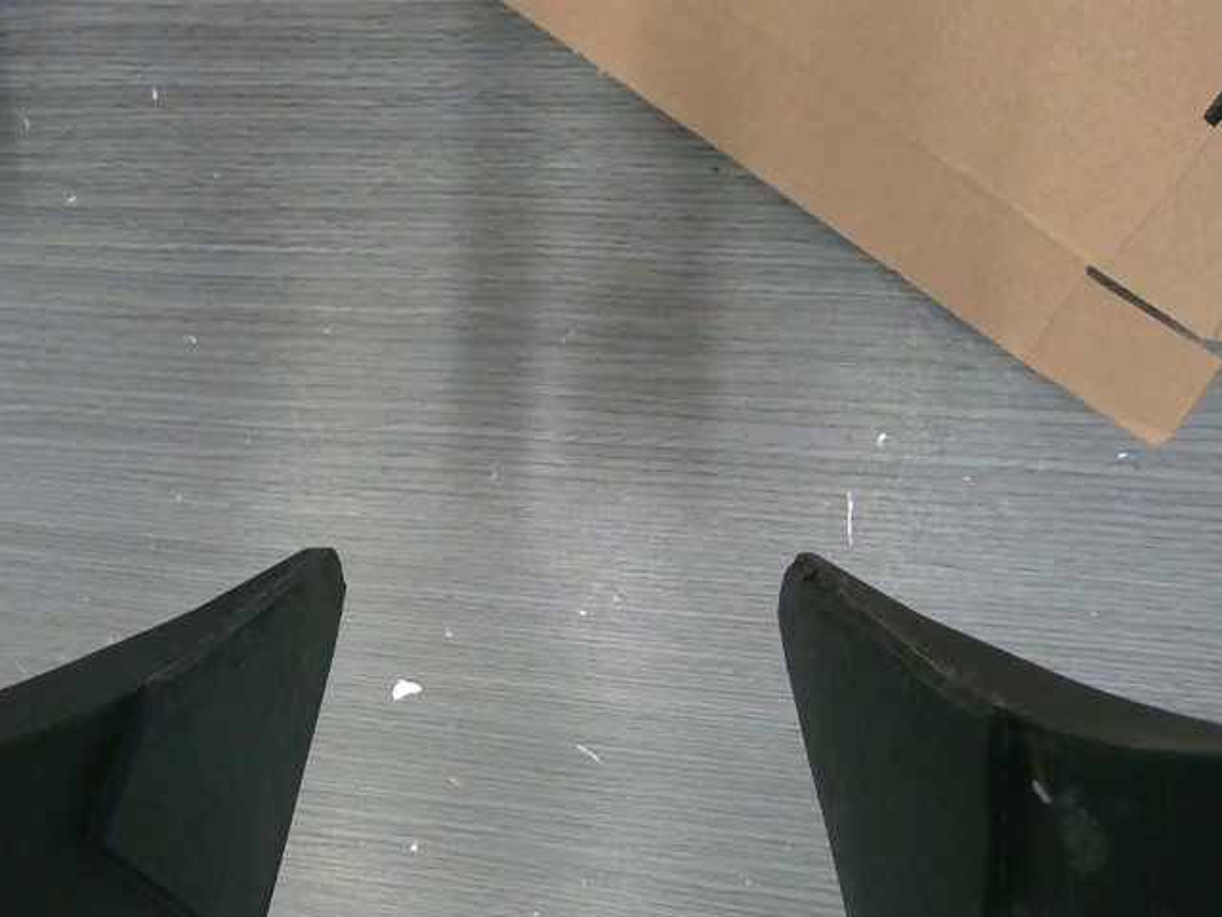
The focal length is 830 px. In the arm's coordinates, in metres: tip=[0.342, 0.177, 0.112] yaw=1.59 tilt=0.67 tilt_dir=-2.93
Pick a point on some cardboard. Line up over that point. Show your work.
Cardboard: pixel (982, 132)
Spot straight below the gripper: (611, 458)
Offset right in the image ~ 0.093 m
Offset up in the image ~ 0.086 m
Image right, in the arm's axes = (cos(yaw), sin(yaw)) = (cos(1.59), sin(1.59)) = (-0.019, 1.000)
Image up, in the arm's axes = (-sin(yaw), cos(yaw)) = (-1.000, -0.019)
Move = offset right * image right + offset up * image up = 0.093 * (-0.019, 1.000) + 0.086 * (-1.000, -0.019) = (-0.088, 0.091) m
Target = tip + move = (0.342, 0.177) + (-0.088, 0.091) = (0.254, 0.268) m
Distance to move = sqrt((-0.088)**2 + 0.091**2) = 0.127 m
Lined up before the move (within 0.02 m)? 0.127 >= 0.02, so no
